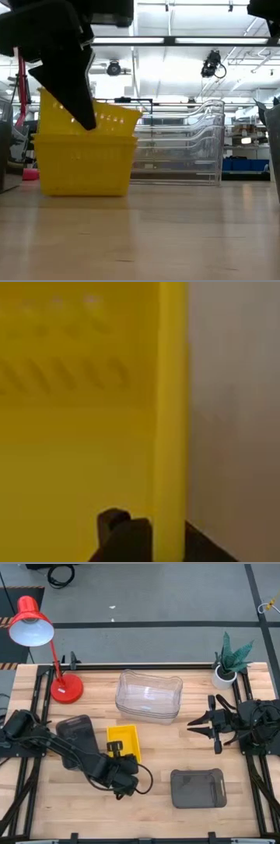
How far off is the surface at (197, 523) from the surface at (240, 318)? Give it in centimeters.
6.6
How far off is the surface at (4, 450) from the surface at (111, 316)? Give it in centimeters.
6.6
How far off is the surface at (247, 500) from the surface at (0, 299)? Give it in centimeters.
9.7
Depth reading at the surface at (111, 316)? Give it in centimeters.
12.0
